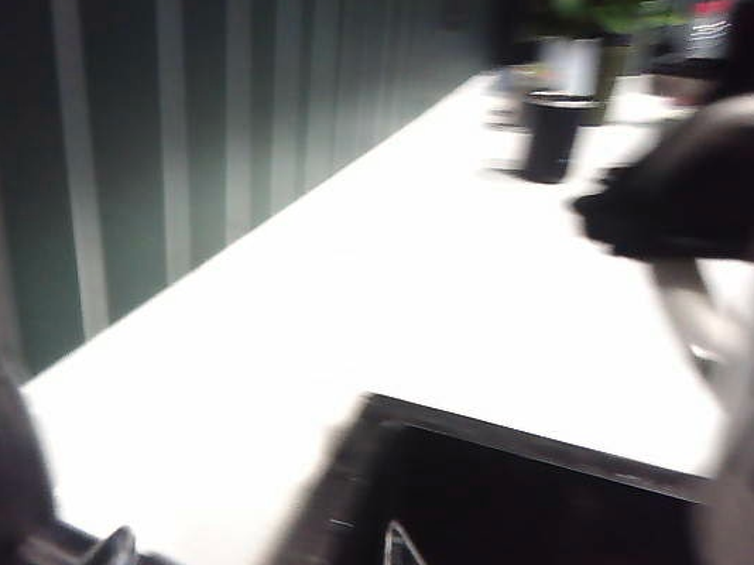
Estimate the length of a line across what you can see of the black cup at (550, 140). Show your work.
Actual size ≈ 11.1 cm
Edge pixels: (542, 181), (560, 95)
Size in pixels = √((560 - 542)² + (181 - 95)²) = 88 px
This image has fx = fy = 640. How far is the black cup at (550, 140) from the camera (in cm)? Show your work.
Distance = focal length · actual size / size in pixels = 640 · 11.1 / 88 = 80.7 cm
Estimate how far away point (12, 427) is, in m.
0.161
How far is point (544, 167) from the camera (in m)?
0.867
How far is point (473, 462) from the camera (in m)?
0.361
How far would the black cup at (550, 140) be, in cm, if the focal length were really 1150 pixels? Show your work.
Distance = focal length · actual size / size in pixels = 1150 · 11.1 / 88 = 145.1 cm
